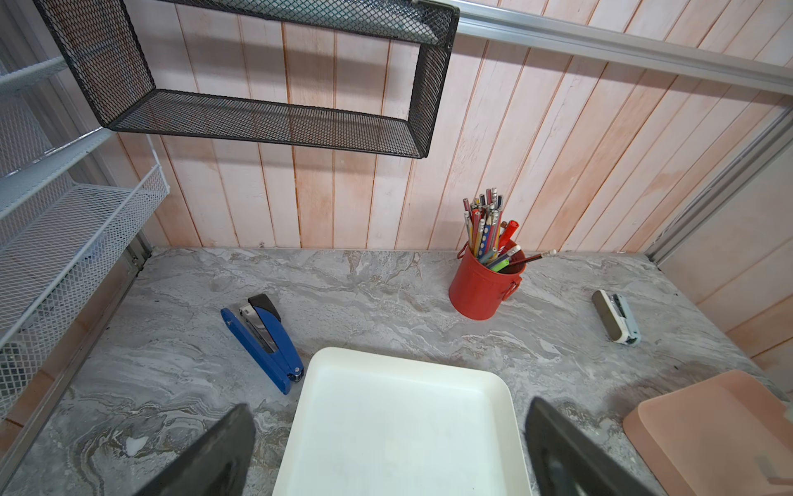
[INFO] the blue stapler at pixel 262,336 forward separation from fingertips along the gripper's axis (cm): 23.4
[INFO] the white tray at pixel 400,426 left/right of gripper: right
[INFO] fingertips to the white tray along approach axis (cm): 15.9
[INFO] the blue stapler at pixel 262,336 lateral offset relative to the gripper (cm): left 17.6
